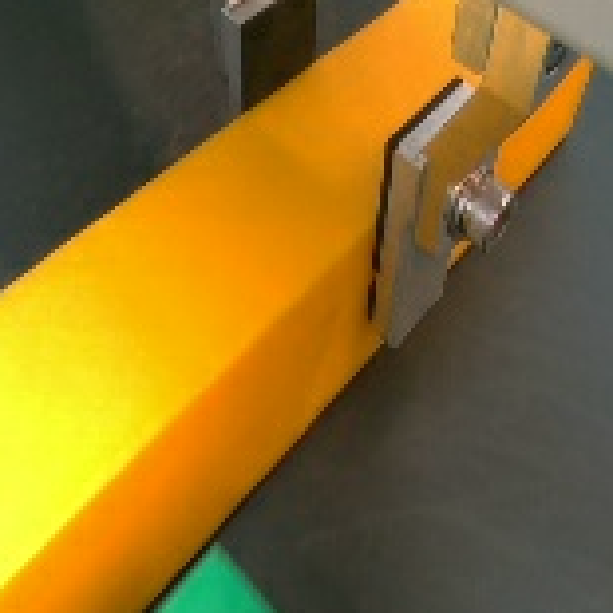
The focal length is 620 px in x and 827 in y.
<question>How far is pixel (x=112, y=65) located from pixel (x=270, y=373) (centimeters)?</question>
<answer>roughly 9.3cm</answer>
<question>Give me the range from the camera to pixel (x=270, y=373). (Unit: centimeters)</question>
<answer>roughly 11.3cm</answer>
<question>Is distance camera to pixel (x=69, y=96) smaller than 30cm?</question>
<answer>yep</answer>
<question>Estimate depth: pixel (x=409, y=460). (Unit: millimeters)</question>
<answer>roughly 139mm</answer>
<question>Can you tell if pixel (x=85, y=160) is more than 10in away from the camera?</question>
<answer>nope</answer>
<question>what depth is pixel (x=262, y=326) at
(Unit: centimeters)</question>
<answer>roughly 10.6cm</answer>
